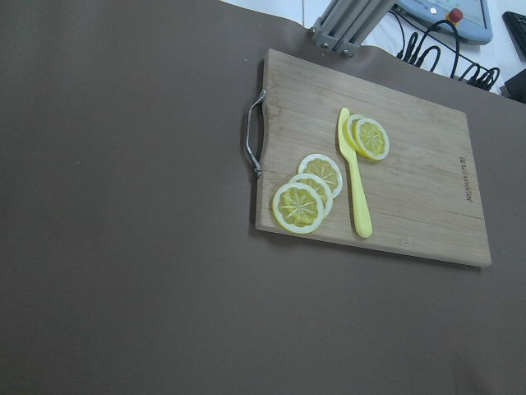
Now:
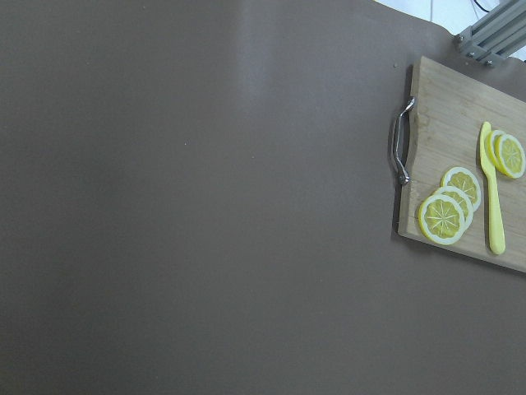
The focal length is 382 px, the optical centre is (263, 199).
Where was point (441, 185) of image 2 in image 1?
[297, 173]
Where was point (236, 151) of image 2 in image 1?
[56, 159]
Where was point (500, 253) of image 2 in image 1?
[367, 236]
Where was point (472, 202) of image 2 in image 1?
[333, 187]
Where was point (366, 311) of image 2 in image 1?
[221, 315]
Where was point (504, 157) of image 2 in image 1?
[363, 140]
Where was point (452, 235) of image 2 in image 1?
[310, 223]
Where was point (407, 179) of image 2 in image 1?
[259, 171]
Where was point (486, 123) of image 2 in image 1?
[345, 109]
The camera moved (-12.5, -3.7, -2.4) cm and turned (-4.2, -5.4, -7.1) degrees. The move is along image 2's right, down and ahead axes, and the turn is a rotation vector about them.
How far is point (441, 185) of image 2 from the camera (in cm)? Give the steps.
In image 1: (297, 173)
Lens distortion: small
Corrected for the turn = (297, 173) rotated by (4.2, 5.4, 7.1) degrees = (339, 151)
Shift in x = 339 - 441 = -102 px
Pixels from centre = 339 - 263 = 76 px
Depth = (focal length * move right - pixels from centre * move ahead) / shift = (382 * (-12.5) - 76 * (-2.4)) / (-102) = (-4775 - (-182.4)) / (-102) = -4592.6 / (-102) = 45.0 cm
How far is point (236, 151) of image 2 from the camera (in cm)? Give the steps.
In image 1: (56, 159)
Lens distortion: small
Corrected for the turn = (56, 159) rotated by (4.2, 5.4, 7.1) degrees = (106, 110)
Shift in x = 106 - 236 = -130 px
Pixels from centre = 106 - 263 = -157 px
Depth = (focal length * move right - pixels from centre * move ahead) / shift = (382 * (-12.5) - (-157) * (-2.4)) / (-130) = (-4775 - 376.8) / (-130) = -5151.8 / (-130) = 39.6 cm
